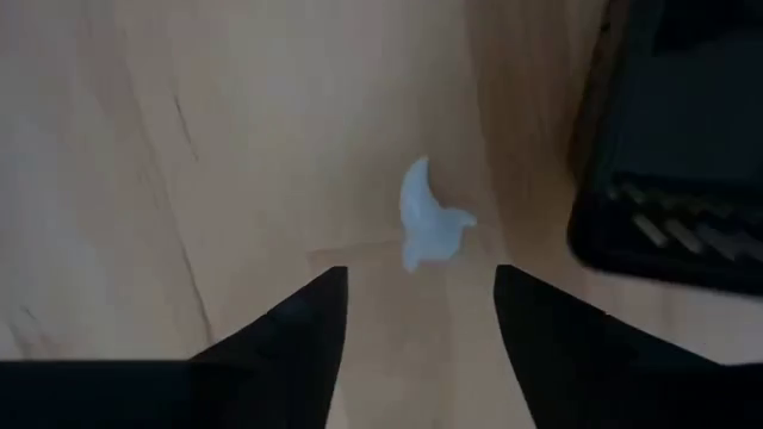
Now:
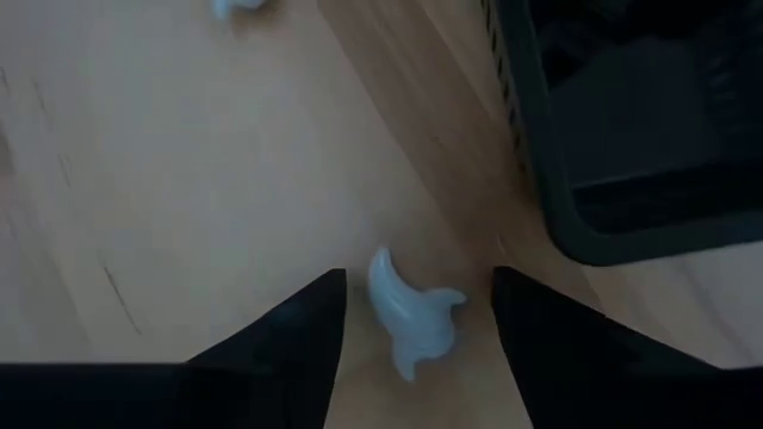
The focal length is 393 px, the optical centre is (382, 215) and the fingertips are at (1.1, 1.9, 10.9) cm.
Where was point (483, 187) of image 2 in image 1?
[532, 126]
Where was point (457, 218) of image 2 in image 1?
[496, 156]
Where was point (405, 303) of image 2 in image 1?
[427, 211]
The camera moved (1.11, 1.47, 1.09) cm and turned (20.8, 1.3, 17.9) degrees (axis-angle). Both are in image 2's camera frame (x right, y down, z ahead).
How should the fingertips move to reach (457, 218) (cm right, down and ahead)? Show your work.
Match in image 1: (496, 156)
Lens distortion: small
Corrected for the turn = (496, 156) rotated by (-20.8, -1.3, -17.9) degrees = (485, 267)
Parallax in y = 267 - 218 = 49 px
Pixels from centre = 267 - 215 = 52 px
Depth = (focal length * move down - pixels from centre * move ahead) / parallax = (393 * 1.47 - 52 * 1.09) / 49 = (577.71 - 56.68) / 49 = 521.03 / 49 = 10.6 cm
Right of the camera = (x - centre x) * depth / focal length = (457 - 382) * 10.6 / 393 = 2.0 cm
Down from the camera = (y - centre y) * depth / focal length = (218 - 215) * 10.6 / 393 = 0.1 cm
Offset = (right, down, depth) - fingertips = (2.0, 0.1, 10.6) - (1.1, 1.9, 10.9) = (0.9, -1.8, -0.3) cm
Is that point where the fingertips would close? maybe
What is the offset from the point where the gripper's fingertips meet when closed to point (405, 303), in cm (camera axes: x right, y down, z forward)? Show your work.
Match in image 1: (427, 211)
Lens distortion: small
Corrected for the turn = (427, 211) rotated by (-20.8, -1.3, -17.9) degrees = (440, 343)
Parallax in y = 343 - 303 = 40 px
Pixels from centre = 343 - 215 = 128 px
Depth = (focal length * move down - pixels from centre * move ahead) / parallax = (393 * 1.47 - 128 * 1.09) / 40 = (577.71 - 139.52) / 40 = 438.19 / 40 = 11.0 cm
Right of the camera = (x - centre x) * depth / focal length = (405 - 382) * 11.0 / 393 = 0.6 cm
Down from the camera = (y - centre y) * depth / focal length = (303 - 215) * 11.0 / 393 = 2.5 cm
Offset = (right, down, depth) - fingertips = (0.6, 2.5, 11.0) - (1.1, 1.9, 10.9) = (-0.5, 0.6, 0.1) cm
Is that point where the fingertips would close? yes
